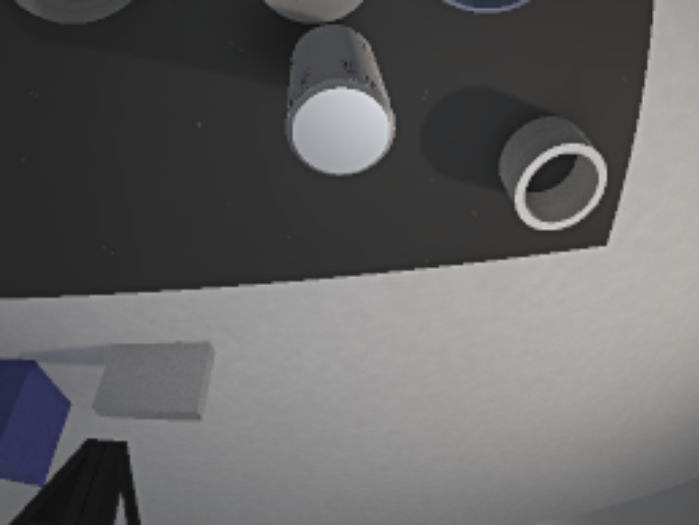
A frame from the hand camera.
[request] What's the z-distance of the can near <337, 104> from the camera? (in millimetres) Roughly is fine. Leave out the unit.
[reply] 271
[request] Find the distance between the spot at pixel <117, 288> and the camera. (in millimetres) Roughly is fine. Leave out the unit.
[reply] 541
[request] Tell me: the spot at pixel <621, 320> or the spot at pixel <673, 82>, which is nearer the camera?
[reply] spot at pixel <673, 82>
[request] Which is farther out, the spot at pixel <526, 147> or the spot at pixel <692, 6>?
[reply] spot at pixel <692, 6>
